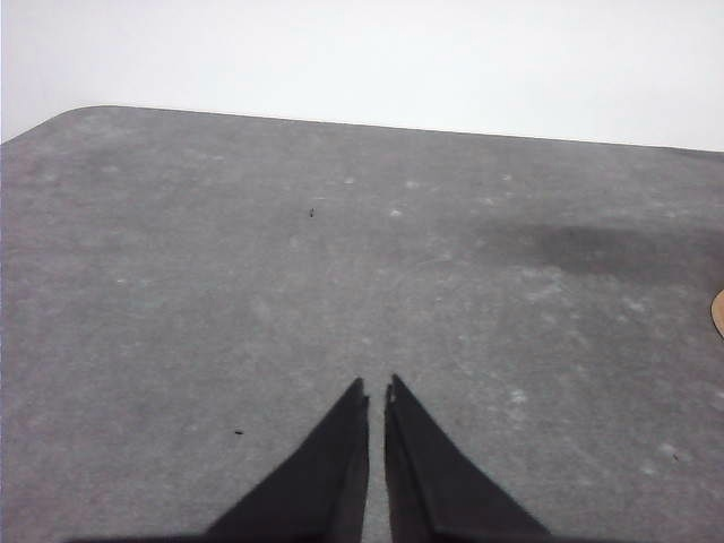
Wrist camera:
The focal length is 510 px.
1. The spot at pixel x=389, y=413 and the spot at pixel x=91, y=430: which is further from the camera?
spot at pixel x=91, y=430
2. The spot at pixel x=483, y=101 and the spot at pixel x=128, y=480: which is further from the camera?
spot at pixel x=483, y=101
